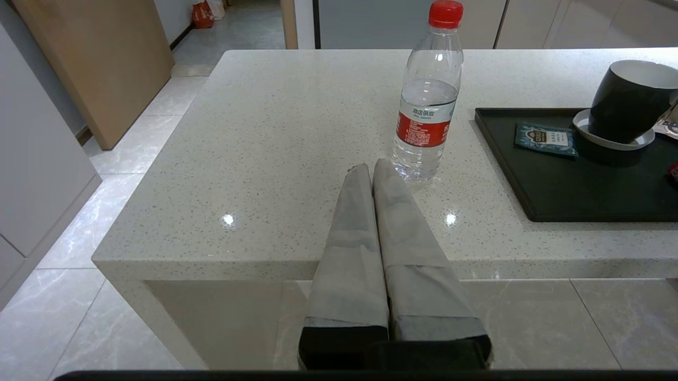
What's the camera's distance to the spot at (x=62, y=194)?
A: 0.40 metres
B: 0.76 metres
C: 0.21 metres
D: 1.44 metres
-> D
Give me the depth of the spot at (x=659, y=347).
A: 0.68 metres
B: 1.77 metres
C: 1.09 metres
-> C
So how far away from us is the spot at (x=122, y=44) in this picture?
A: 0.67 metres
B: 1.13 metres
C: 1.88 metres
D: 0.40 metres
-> C
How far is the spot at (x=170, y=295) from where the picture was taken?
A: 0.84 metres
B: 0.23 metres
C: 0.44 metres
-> C
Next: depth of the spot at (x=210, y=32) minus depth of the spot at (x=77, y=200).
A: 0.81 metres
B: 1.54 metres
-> B
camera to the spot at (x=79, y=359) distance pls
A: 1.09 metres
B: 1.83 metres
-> A
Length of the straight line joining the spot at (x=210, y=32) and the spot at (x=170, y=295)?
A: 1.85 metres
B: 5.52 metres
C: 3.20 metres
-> C
